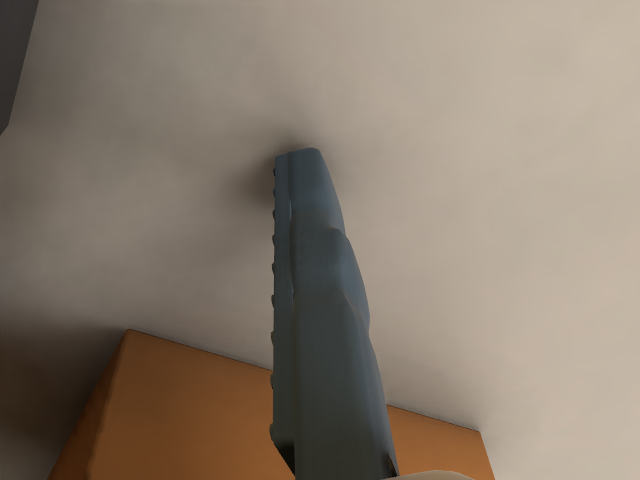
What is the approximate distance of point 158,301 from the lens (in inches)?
6.49

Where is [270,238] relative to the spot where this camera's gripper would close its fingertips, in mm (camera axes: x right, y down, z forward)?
(-5, 12, 16)

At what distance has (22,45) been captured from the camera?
0.108 m

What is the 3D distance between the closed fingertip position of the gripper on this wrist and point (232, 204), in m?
0.017

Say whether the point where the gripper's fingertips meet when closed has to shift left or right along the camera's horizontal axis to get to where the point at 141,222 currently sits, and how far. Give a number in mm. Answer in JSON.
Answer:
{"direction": "left", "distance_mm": 40}

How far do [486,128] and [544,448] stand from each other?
0.171 metres

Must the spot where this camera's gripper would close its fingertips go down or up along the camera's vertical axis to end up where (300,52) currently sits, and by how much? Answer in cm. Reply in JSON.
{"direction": "up", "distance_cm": 2.9}

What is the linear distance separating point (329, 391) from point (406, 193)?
8.1 centimetres

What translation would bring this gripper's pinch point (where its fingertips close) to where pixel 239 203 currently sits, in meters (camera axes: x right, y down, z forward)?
(-0.013, 0.003, 0.007)

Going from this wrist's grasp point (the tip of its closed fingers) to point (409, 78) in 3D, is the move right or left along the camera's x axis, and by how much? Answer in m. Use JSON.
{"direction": "right", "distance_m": 0.029}

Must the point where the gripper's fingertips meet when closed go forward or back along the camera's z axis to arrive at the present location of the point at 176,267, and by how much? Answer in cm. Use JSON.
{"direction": "forward", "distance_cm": 2.0}

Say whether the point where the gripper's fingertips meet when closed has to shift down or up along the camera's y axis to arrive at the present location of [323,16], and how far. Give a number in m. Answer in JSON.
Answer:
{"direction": "up", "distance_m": 0.035}

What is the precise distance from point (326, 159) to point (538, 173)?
5.7 centimetres

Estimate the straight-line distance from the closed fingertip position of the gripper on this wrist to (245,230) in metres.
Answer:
0.020

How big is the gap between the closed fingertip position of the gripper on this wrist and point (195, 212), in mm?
27

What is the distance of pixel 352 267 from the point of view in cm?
9.7

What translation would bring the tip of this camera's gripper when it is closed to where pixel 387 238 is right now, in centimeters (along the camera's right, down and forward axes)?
(2.8, 1.2, 1.8)

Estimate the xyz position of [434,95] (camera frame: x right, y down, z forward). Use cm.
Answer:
(2.7, -3.4, 12.7)

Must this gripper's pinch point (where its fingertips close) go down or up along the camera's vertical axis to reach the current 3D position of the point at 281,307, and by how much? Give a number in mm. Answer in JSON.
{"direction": "down", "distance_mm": 24}

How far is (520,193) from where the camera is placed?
147 millimetres
